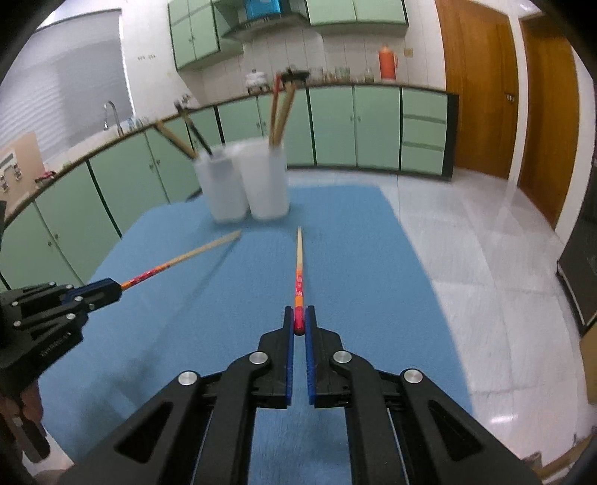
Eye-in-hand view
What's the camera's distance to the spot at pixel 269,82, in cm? roughly 193.0 centimeters
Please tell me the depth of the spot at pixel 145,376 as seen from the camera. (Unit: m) roughly 0.177 meters
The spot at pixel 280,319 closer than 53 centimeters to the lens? yes
